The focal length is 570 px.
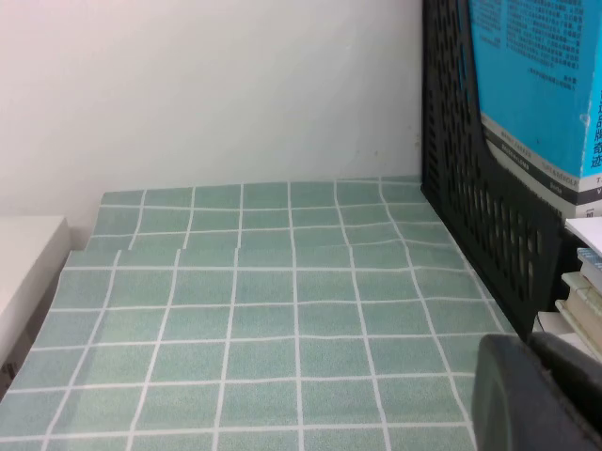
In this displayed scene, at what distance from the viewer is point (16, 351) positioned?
458 millimetres

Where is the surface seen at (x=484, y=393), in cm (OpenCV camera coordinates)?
(3.4, 3.0, 10.8)

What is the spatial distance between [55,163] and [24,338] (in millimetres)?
185

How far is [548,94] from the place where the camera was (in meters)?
0.33

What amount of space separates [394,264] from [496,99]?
0.15 meters

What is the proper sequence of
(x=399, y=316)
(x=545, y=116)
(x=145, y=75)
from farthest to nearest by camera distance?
(x=145, y=75), (x=399, y=316), (x=545, y=116)

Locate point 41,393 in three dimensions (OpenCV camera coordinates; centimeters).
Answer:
(-16.3, 10.1, 36.0)

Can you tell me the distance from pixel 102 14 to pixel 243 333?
0.31 metres

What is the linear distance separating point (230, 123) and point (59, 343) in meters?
0.27

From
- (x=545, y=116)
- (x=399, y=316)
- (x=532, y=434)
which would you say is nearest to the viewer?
(x=532, y=434)

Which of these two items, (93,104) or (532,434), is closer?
(532,434)

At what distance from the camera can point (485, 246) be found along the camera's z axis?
1.492ft

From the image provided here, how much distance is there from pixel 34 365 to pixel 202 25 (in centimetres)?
32.2

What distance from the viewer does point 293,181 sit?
61.0 cm

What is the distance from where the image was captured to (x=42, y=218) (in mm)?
560

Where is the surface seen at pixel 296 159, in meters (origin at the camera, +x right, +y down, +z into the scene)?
(-0.007, -0.075, 0.597)

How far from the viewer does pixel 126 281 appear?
0.46 meters

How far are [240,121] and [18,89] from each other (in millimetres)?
205

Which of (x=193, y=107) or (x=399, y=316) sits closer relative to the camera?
(x=399, y=316)

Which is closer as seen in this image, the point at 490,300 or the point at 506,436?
the point at 506,436

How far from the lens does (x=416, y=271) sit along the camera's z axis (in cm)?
47.2

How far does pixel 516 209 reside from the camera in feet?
1.29

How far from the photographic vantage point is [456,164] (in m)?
0.49
